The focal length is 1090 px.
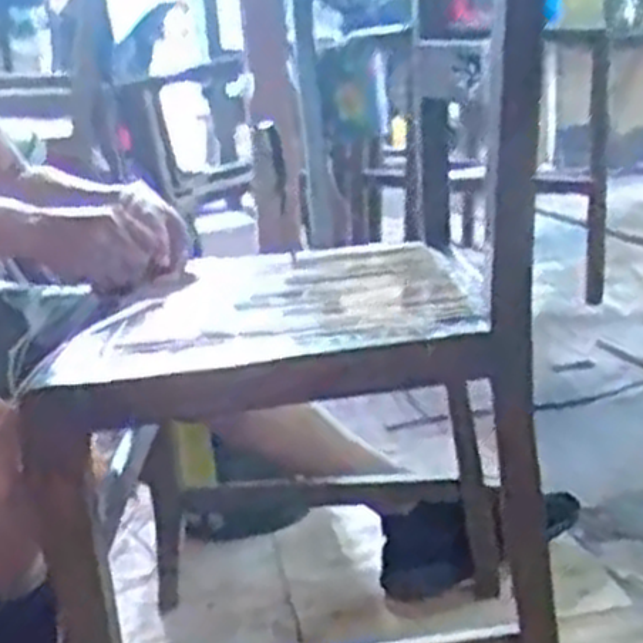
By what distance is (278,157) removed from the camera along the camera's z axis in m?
2.952

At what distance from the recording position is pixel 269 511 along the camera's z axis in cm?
153.1

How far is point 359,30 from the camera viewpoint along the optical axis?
8.280 feet

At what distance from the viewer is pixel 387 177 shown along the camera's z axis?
9.726ft

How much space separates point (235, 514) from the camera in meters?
1.537

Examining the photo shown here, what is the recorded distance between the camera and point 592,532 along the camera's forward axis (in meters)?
1.507

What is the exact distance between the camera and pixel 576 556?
4.652ft

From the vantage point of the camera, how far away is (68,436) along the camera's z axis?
89.9 cm

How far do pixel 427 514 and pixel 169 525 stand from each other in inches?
13.54

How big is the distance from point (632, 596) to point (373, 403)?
2.885ft

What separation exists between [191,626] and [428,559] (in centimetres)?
31.5

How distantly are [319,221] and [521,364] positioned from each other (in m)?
2.084

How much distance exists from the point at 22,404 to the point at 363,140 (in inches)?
84.37

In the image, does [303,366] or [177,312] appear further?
[177,312]

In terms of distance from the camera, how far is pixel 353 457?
4.593 ft

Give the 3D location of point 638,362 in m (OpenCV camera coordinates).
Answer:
(0.660, 0.086, 2.304)

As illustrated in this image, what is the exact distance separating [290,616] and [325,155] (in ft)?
5.514

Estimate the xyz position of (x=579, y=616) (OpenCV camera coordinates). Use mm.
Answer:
(309, 354, 1309)

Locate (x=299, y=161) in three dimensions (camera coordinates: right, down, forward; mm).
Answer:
(-58, -414, 2858)
